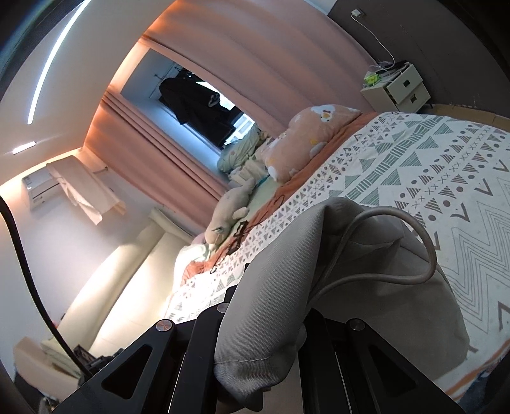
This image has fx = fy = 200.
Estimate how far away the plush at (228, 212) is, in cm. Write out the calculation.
True size ≈ 60.6 cm
Endpoints: (205, 238), (255, 182)
Size in the image = √((255 - 205)² + (238 - 182)²) = 75 px
Depth = focal length × true size / size in the image = 200 × 60.6 / 75 = 161.6 cm
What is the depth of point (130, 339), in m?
0.880
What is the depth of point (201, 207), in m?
1.894
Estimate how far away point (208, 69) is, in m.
1.240
